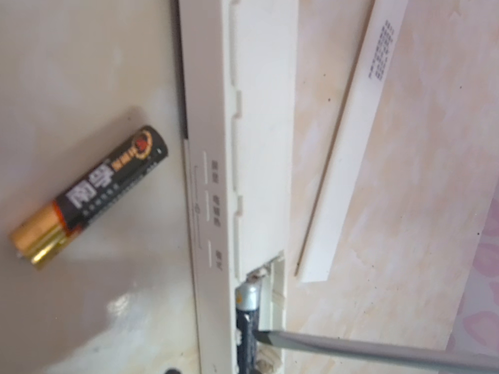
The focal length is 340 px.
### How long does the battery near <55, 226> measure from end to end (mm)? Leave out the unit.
43

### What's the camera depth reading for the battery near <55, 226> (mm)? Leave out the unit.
78

